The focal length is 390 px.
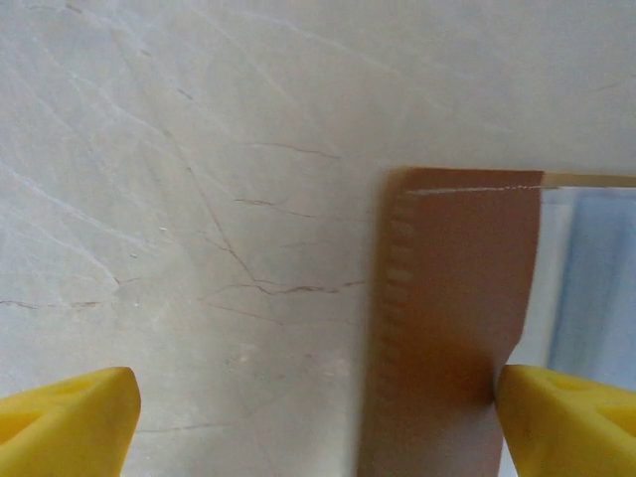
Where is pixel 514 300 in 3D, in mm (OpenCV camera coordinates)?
(56, 17, 107)

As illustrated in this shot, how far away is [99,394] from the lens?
7.8cm

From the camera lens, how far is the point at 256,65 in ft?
0.347

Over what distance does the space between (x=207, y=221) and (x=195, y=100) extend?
3.4cm

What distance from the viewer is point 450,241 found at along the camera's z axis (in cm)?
9.8

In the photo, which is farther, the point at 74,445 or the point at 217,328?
the point at 217,328

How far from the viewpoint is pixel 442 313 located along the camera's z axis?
3.95 inches

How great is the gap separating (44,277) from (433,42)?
139 mm

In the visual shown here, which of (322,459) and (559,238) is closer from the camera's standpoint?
(559,238)

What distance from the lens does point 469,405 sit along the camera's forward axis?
0.105 metres

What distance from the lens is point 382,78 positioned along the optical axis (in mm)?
103

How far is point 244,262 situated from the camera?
11.8cm

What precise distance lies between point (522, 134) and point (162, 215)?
104 mm

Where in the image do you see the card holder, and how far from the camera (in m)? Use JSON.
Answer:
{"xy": [447, 318], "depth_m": 0.101}

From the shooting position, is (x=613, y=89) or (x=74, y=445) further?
(x=613, y=89)

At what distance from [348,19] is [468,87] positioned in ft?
0.118

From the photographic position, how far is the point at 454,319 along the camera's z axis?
101mm

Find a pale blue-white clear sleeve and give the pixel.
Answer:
[586, 269]

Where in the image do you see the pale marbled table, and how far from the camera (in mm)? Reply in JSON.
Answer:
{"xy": [200, 199], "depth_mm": 116}

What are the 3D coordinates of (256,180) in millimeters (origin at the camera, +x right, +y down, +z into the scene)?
(-16, -17, 113)
